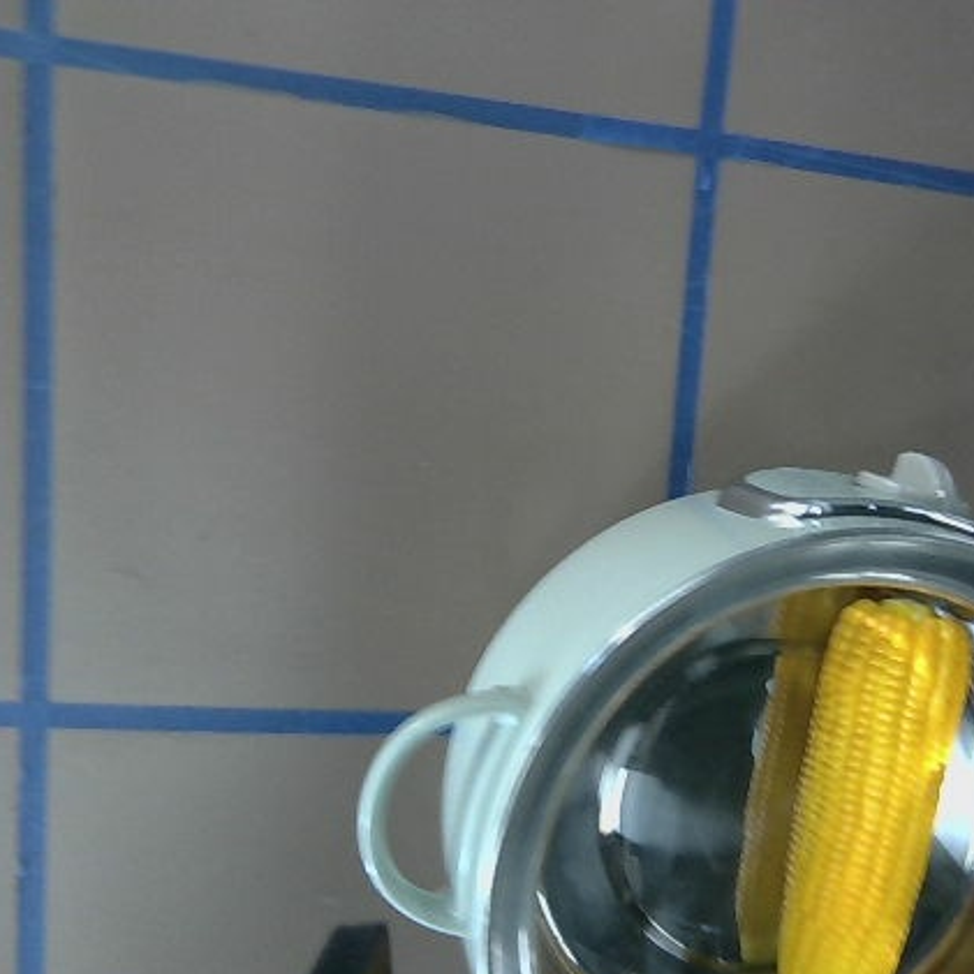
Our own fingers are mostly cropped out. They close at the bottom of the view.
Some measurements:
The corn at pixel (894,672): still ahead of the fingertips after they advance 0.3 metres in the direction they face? no
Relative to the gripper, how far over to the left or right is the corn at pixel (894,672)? The left/right gap between the gripper fingers and the corn at pixel (894,672) measures 3.0 inches right.
